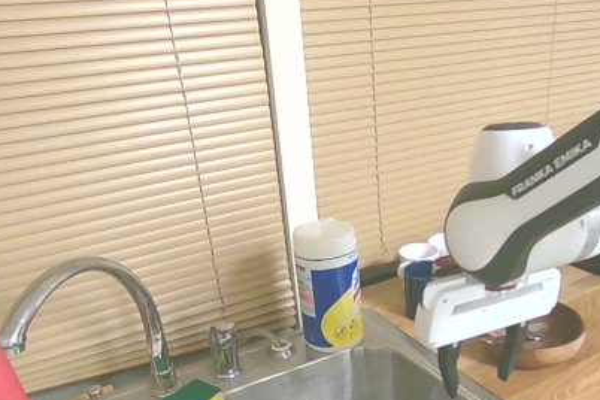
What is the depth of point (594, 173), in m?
0.44
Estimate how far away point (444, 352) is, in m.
0.74
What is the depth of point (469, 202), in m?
0.55
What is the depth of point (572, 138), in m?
0.46
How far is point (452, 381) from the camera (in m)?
0.75
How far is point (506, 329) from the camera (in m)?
0.78
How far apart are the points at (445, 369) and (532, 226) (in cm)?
31.2
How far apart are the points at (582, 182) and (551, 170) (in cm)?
2.8
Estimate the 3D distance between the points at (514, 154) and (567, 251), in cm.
12.2
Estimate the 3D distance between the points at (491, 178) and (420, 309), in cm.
17.4
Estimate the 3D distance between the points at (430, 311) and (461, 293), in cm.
4.2
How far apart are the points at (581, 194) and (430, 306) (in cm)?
26.3
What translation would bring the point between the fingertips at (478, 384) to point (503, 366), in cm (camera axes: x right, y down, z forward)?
3.6, -2.3, 0.8
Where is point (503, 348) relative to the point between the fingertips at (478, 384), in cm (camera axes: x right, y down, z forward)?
3.4, -4.8, 0.1
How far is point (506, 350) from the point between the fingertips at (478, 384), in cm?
5.9
